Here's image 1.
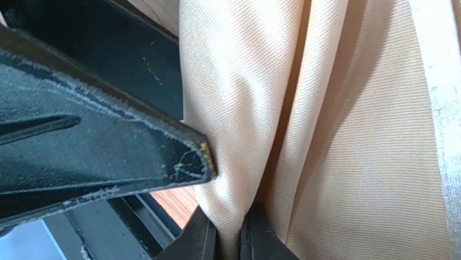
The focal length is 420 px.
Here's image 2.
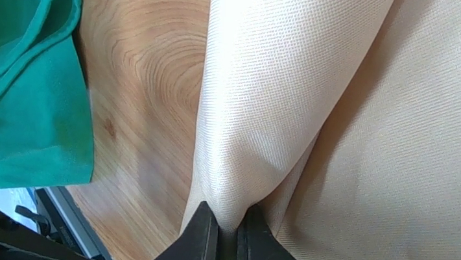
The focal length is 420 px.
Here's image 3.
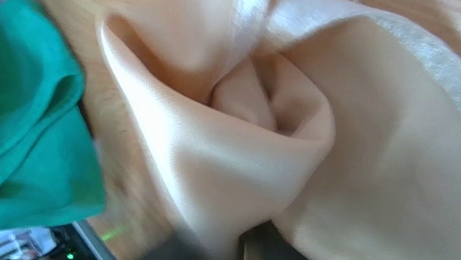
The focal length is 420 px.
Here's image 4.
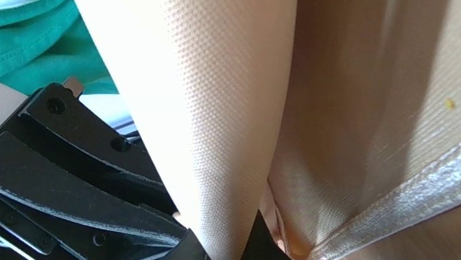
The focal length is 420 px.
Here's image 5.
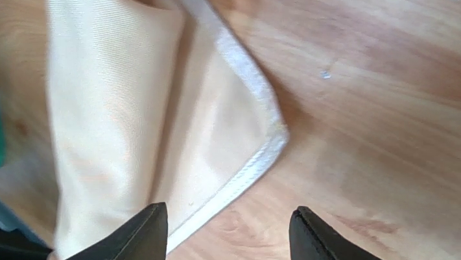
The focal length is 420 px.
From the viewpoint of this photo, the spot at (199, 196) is 21.0 cm away.
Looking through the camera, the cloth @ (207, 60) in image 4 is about 8.2 cm away.
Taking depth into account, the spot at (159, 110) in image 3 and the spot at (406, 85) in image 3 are 5.9 cm apart.
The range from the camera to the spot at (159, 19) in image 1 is 17.7 cm.
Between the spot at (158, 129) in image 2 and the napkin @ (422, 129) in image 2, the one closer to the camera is the napkin @ (422, 129) in image 2.
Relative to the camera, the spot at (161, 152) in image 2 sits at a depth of 21.2 cm.
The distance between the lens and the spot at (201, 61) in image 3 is 10.9 cm.
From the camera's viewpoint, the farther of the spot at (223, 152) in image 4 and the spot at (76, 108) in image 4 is the spot at (76, 108) in image 4.
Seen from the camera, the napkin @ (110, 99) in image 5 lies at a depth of 16.8 cm.
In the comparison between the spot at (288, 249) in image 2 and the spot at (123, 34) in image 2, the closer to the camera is the spot at (288, 249) in image 2.
